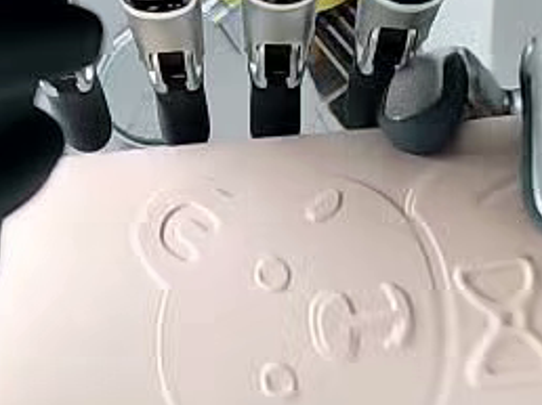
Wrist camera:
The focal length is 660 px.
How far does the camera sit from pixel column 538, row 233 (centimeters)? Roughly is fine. The depth is 11 cm.
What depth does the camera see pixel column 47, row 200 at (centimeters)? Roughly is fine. It's roughly 12 cm from the lens.
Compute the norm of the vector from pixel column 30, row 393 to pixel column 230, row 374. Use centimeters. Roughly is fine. The distance is about 3 cm.
